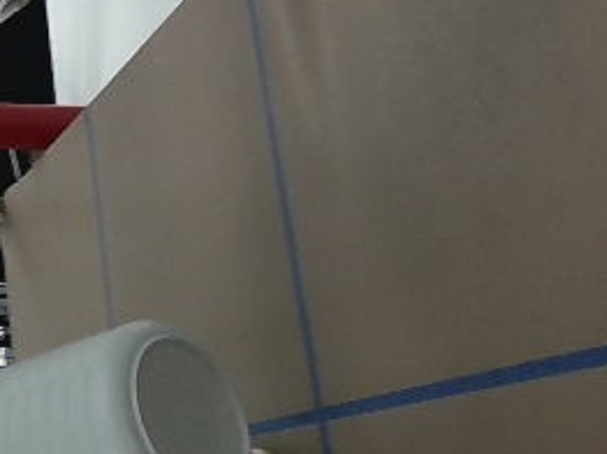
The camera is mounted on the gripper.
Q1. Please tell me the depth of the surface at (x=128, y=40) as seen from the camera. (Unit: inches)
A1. 54.7 inches

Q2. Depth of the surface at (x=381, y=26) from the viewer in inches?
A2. 28.9 inches

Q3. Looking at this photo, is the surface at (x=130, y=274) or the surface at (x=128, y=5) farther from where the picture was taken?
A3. The surface at (x=128, y=5)

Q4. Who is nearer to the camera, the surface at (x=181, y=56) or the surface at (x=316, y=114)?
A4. The surface at (x=316, y=114)

